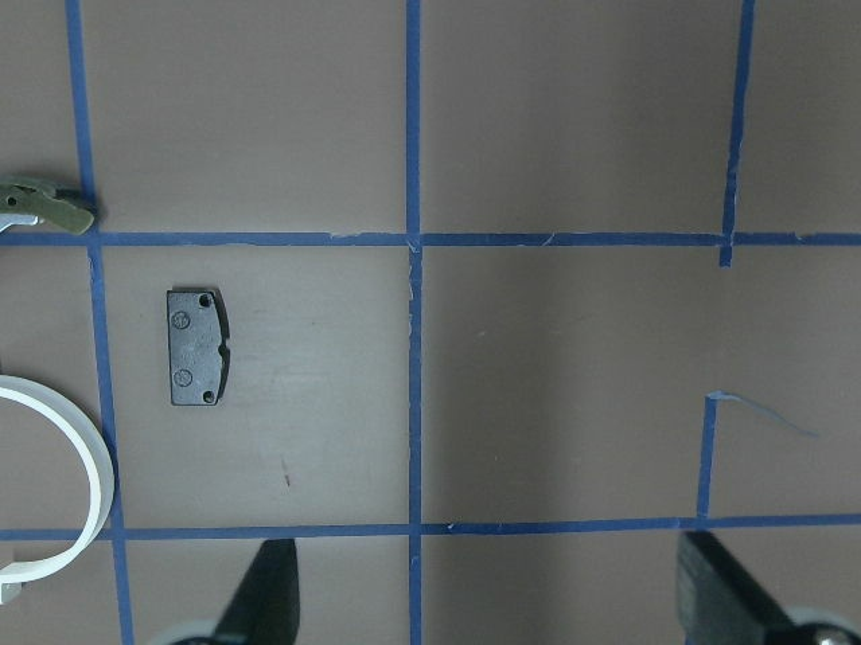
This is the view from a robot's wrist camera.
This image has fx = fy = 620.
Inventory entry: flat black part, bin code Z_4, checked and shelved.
[request] How long is the black plate @ (x=198, y=344) in actual size? Roughly is fine.
[reply] 0.09 m.
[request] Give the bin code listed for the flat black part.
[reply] The bin code is Z_4.
[request] Before I do anything, I need to know how wide the black plate @ (x=198, y=344) is. Roughly is fine.
[reply] 0.04 m.
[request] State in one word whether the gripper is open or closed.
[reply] Open
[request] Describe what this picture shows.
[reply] A robot's gripper hangs over a brownish surface marked into a grid with blue tape, with a dark flat part in one cell and a white curved object and a green object at the left edge.
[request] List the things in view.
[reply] Blue tape lines, a dark flat part with one curved side, a white curved band, a green object and two dark gripper fingers are in view.
